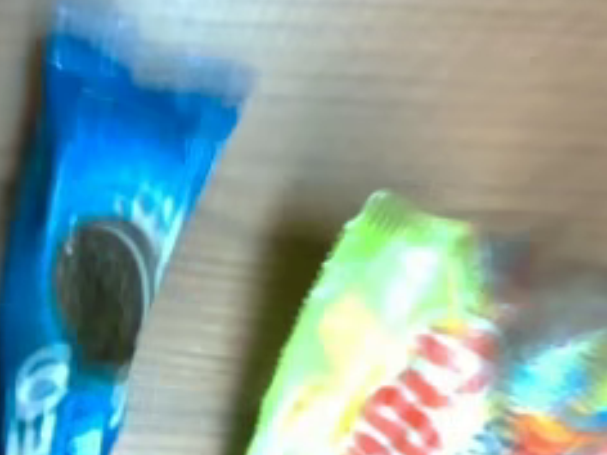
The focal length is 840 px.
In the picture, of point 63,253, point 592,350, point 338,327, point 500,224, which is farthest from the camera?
point 500,224

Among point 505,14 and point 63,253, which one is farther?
point 505,14

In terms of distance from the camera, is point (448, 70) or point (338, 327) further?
point (448, 70)

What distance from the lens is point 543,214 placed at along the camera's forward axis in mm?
294

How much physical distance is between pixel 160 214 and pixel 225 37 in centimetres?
6.1

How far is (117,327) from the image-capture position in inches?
8.54

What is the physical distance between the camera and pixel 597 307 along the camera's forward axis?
31.1 cm

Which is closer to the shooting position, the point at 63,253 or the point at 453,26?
the point at 63,253

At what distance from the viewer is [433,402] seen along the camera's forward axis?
0.782 feet

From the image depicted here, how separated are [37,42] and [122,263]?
0.227ft

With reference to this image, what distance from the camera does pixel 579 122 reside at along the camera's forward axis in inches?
11.40

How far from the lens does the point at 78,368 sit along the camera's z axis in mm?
209

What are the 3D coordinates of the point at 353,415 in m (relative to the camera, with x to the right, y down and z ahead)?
(0.013, 0.054, 0.247)

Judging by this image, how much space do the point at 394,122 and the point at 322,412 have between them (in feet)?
0.30

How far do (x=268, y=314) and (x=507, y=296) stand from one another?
0.09m

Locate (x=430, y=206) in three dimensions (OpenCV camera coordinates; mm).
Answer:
(40, -7, 280)

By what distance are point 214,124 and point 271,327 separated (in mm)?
73

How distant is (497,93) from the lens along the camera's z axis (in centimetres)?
27.7

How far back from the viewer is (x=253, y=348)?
0.27 meters

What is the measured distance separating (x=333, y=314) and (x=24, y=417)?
86 mm

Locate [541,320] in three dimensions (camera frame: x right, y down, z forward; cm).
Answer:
(8.2, 3.2, 30.5)

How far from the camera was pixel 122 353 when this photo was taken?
220 mm

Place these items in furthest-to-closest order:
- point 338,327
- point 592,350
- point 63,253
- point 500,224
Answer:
point 500,224, point 592,350, point 338,327, point 63,253
